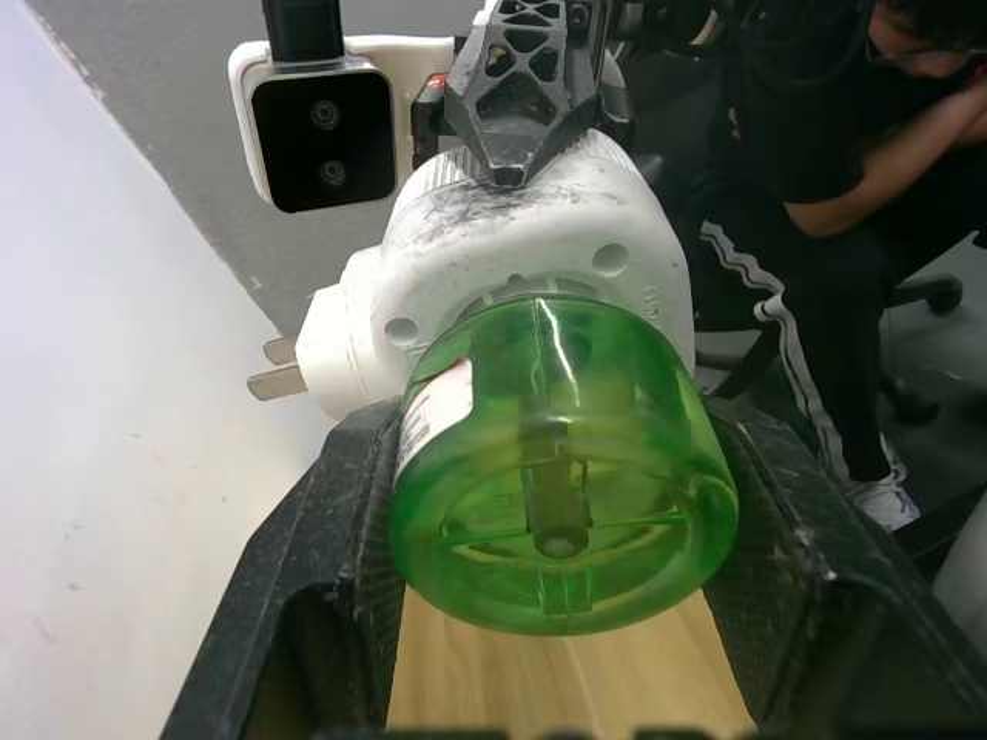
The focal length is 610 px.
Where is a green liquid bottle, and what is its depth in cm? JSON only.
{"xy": [566, 494], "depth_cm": 6.7}
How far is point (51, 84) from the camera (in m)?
0.56
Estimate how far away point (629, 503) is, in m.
0.07
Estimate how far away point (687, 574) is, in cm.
7.5
